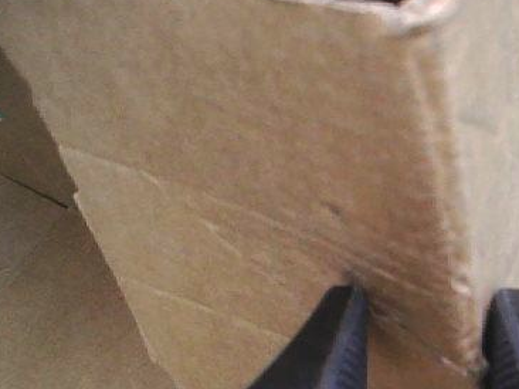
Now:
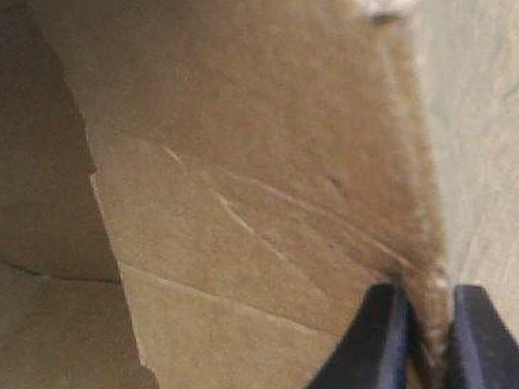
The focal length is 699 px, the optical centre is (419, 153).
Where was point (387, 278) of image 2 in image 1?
moved
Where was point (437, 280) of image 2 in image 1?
moved
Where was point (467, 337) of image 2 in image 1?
on the gripper
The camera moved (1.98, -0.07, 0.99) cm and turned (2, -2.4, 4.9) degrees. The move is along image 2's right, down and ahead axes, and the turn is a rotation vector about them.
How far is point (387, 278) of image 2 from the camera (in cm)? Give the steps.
Match in image 1: it moved, so can't triangulate
Depth ≈ 11.6 cm
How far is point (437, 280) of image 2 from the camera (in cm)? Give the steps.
Match in image 1: it moved, so can't triangulate
Depth ≈ 10.9 cm
